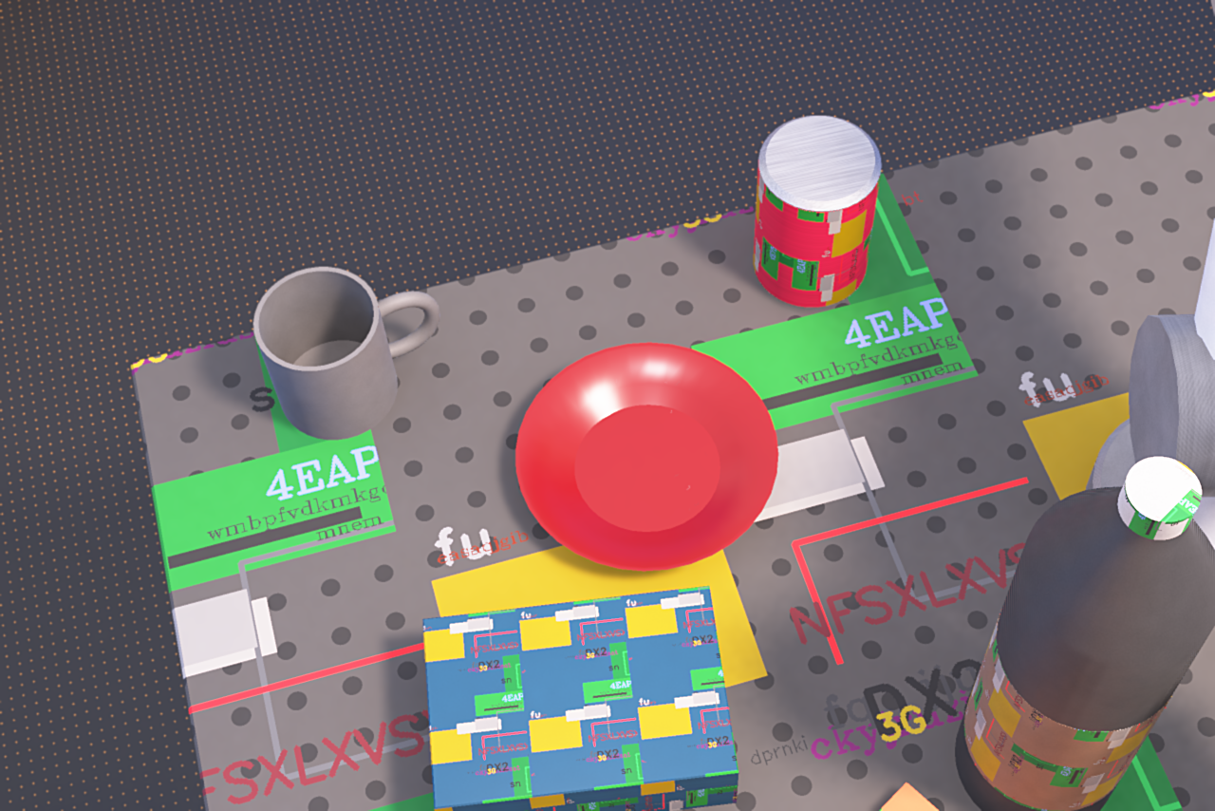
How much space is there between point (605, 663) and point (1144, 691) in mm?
300

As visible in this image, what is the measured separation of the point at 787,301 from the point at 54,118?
4.343 feet

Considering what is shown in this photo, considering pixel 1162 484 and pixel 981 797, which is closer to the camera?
pixel 1162 484

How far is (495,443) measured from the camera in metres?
1.103

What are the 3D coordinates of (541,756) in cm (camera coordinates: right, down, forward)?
(-3.5, 18.7, 94.2)

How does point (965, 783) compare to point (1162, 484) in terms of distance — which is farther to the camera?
point (965, 783)

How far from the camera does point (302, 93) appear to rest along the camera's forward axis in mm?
2170

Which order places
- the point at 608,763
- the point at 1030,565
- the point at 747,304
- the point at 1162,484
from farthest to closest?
1. the point at 747,304
2. the point at 608,763
3. the point at 1030,565
4. the point at 1162,484

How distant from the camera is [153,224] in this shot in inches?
81.60

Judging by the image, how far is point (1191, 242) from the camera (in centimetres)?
116.2

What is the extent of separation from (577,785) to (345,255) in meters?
1.201

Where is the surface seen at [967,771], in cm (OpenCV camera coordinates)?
(19.5, 19.8, 96.0)

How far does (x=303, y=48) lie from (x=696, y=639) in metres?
1.426

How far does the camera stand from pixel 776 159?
1071mm

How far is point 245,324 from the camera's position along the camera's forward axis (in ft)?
6.541

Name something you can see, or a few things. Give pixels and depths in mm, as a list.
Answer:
- bottle (1089,643): 763 mm
- plate (646,456): 1089 mm

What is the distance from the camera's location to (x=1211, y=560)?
2.512 feet

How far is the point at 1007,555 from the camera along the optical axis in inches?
41.31
